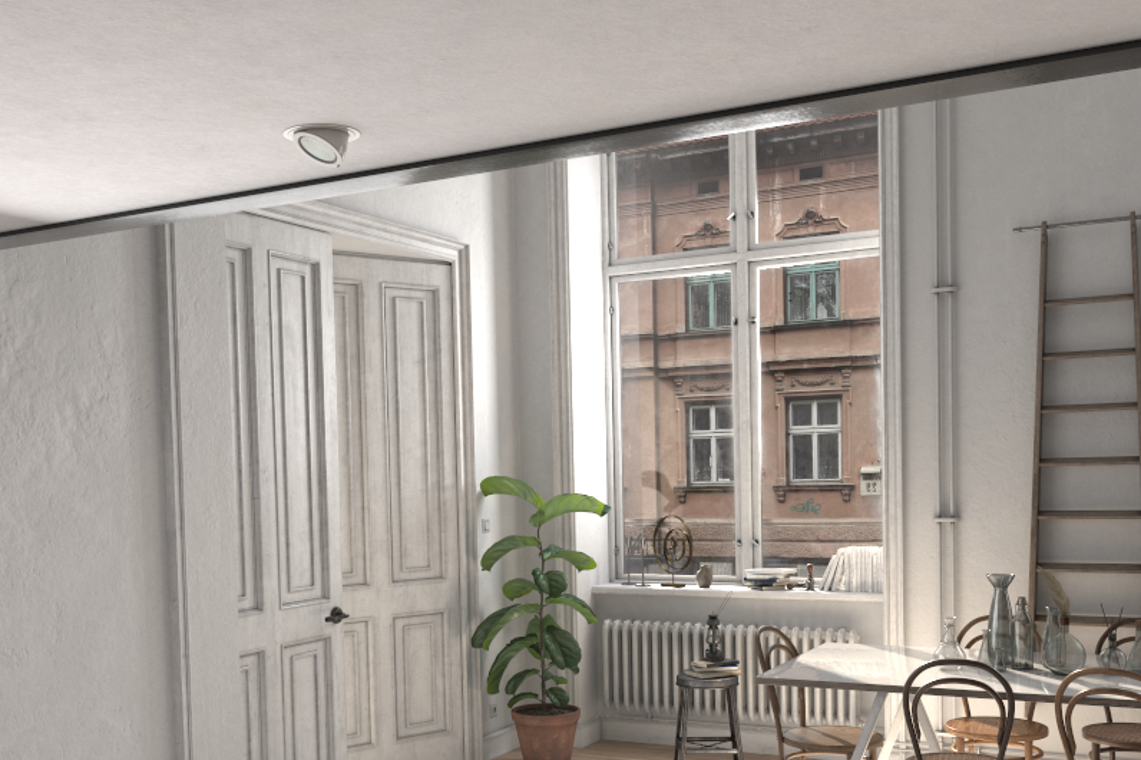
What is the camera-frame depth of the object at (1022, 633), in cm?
531.3
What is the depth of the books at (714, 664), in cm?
691.9
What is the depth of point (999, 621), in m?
5.399
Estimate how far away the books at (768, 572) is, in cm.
730.5
